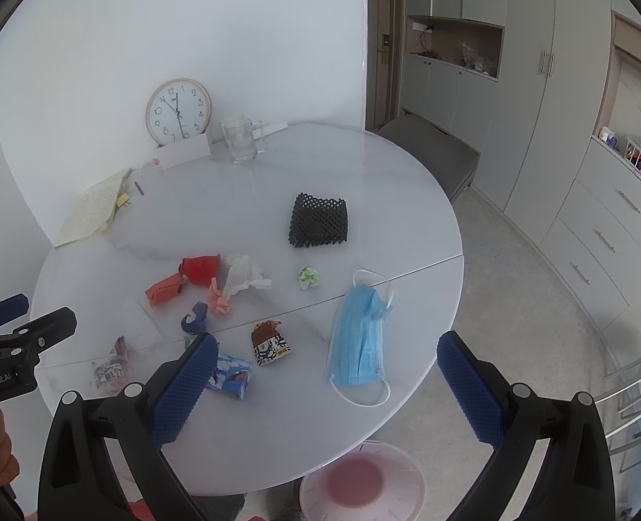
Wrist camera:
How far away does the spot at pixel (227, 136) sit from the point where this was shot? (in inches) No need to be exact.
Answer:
26
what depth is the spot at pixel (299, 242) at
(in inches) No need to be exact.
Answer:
18
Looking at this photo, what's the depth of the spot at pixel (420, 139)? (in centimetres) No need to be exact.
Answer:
72
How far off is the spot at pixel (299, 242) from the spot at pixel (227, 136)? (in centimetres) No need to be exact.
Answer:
44
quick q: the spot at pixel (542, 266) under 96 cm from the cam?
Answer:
No.
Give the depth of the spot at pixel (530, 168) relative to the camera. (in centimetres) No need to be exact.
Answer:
126
